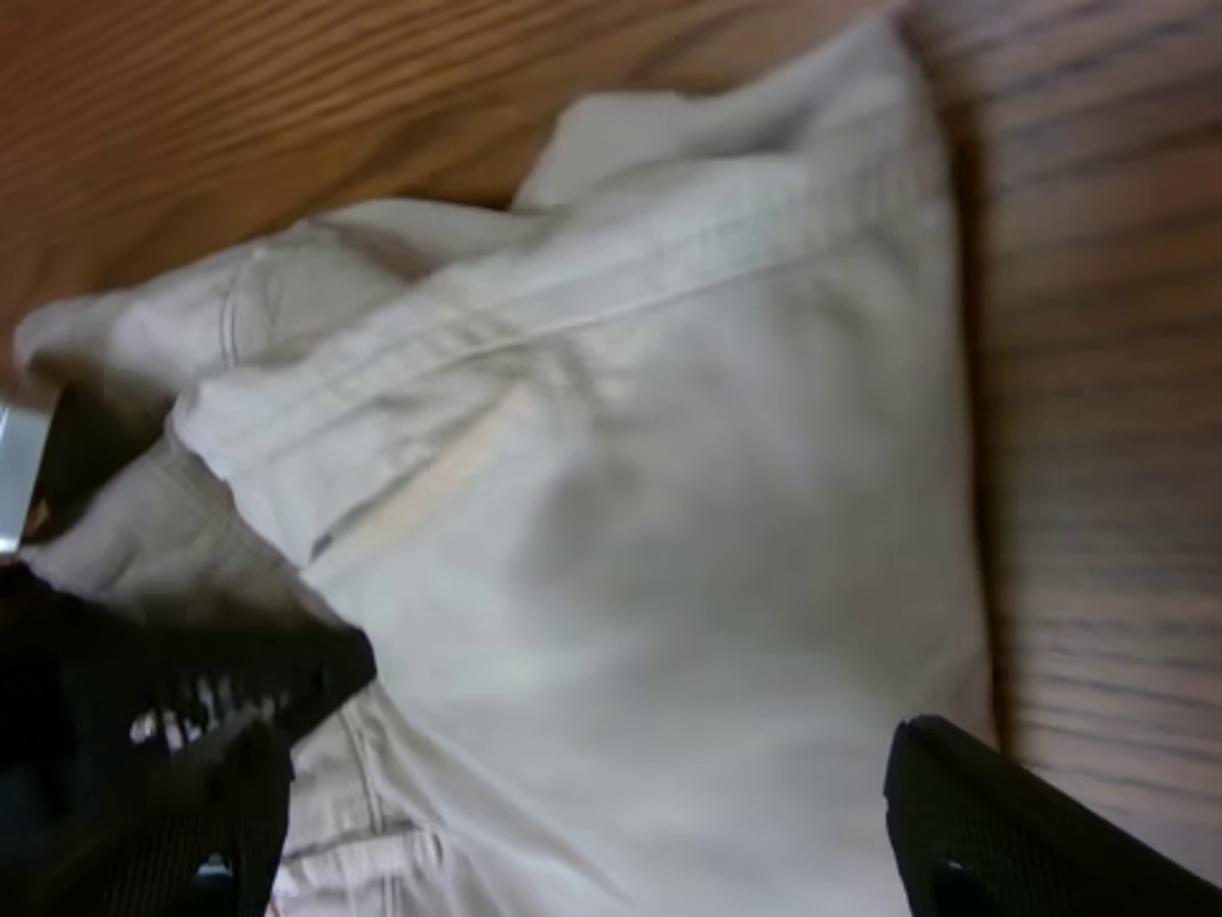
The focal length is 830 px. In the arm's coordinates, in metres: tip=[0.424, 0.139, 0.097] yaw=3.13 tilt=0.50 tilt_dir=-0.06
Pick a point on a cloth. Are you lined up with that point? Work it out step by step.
Cloth: pixel (568, 421)
Where the gripper would land: (800, 477)
Offset right in the picture ≈ -0.049 m
Offset up in the picture ≈ 0.005 m
Picture right, in the arm's axes = (cos(yaw), sin(yaw)) = (cos(3.13), sin(3.13)) = (-1.000, 0.012)
Picture up, in the arm's axes = (-sin(yaw), cos(yaw)) = (-0.012, -1.000)
Move = offset right × picture right + offset up × picture up = -0.049 × (-1.000, 0.012) + 0.005 × (-0.012, -1.000) = (0.049, -0.006) m
Goal = tip + move = (0.424, 0.139) + (0.049, -0.006) = (0.473, 0.133) m
Distance to move = √(0.049² + (-0.006)²) = 0.049 m
Lined up (within 0.02 m)? 0.049 ≥ 0.02, so no
